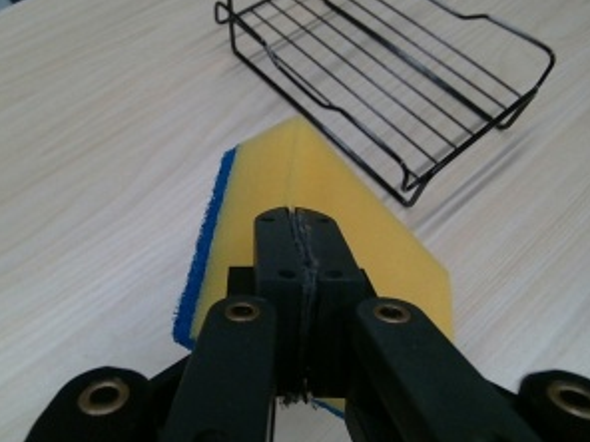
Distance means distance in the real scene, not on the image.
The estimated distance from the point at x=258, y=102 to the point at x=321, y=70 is 6.3 cm.
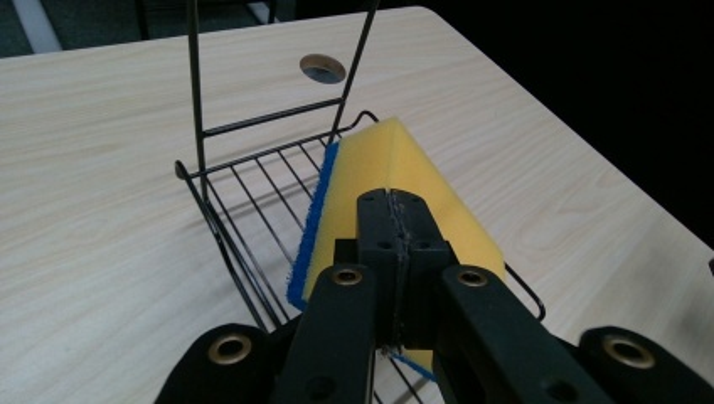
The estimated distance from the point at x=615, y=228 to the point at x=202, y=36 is 45.9 cm.
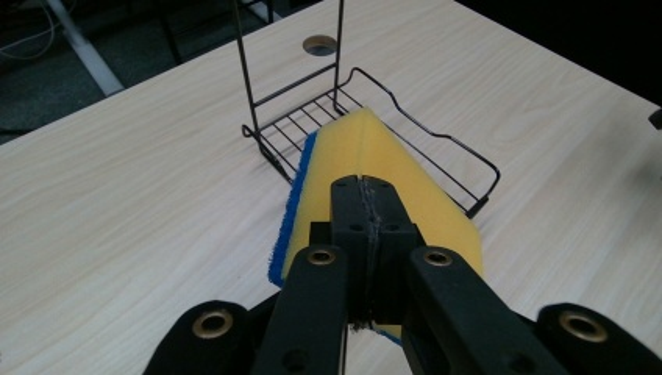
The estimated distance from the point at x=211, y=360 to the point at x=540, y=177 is 39.6 cm.
